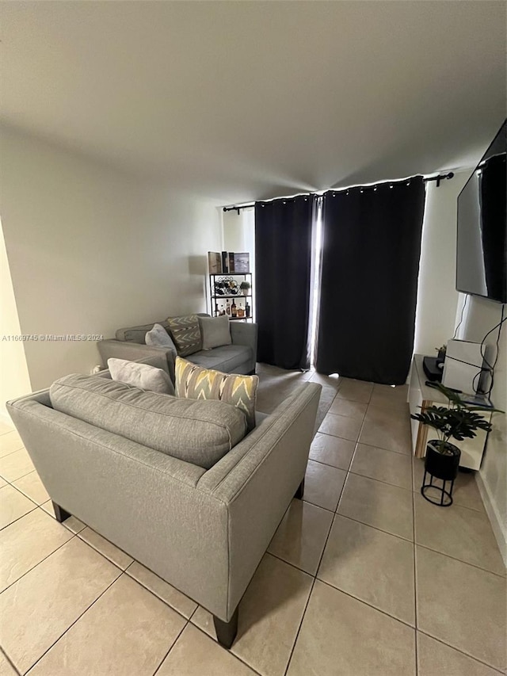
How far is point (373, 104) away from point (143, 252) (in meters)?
2.34

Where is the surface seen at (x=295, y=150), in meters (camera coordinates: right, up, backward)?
(0.33, 1.48, -2.20)

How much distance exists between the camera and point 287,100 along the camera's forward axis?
1.58 m

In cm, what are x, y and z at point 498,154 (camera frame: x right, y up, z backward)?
(131, 98, -149)

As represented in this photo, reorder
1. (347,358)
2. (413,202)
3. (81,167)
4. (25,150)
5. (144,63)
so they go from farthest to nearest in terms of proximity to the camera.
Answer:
(347,358)
(413,202)
(81,167)
(25,150)
(144,63)

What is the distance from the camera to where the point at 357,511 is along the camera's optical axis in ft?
5.11

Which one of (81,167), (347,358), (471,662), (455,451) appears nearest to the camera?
(471,662)

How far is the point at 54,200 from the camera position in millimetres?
2160

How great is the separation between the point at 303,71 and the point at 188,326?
7.28ft

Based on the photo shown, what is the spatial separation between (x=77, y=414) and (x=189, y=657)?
3.13 ft

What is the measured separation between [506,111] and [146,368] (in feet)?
8.54

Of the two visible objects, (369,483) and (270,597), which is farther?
(369,483)

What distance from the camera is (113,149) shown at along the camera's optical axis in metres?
2.15

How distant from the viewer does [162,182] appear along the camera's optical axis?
291cm

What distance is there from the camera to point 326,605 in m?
1.11

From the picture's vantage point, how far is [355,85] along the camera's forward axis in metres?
1.46

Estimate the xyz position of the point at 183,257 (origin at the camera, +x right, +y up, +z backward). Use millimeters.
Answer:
(-876, 1010, -3475)

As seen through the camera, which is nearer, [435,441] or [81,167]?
[435,441]

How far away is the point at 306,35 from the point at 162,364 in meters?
1.98

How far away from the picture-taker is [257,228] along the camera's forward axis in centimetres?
365

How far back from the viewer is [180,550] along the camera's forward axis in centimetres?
90

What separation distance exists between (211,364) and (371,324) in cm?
190

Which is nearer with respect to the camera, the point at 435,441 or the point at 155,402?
the point at 155,402
